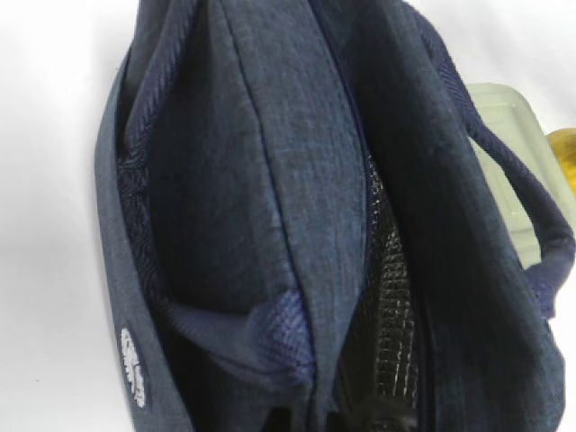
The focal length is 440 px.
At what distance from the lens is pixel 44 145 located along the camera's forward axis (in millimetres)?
237

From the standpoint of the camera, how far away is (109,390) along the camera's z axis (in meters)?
0.23

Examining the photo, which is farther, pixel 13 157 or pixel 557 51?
pixel 557 51

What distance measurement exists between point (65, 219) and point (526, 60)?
0.34 metres

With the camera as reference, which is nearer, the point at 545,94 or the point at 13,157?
the point at 13,157

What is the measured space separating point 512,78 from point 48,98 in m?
0.31

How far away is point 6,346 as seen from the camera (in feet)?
0.73

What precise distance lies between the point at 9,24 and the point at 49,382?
0.19m

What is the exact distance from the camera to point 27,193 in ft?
0.76

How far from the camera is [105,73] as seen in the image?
24.8 centimetres

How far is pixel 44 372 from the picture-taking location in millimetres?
224

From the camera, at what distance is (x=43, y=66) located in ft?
0.79

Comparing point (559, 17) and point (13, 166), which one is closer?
point (13, 166)

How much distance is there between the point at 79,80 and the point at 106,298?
0.392 ft

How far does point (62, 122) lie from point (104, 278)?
0.09m

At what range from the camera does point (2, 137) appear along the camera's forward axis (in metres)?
0.23

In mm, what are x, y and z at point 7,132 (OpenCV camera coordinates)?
(-149, -37, 235)

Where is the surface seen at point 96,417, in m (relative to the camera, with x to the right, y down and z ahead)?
(-0.098, 0.108, 0.226)

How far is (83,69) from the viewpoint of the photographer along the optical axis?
245mm

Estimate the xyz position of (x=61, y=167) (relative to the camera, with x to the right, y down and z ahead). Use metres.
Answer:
(-0.122, -0.019, 0.237)
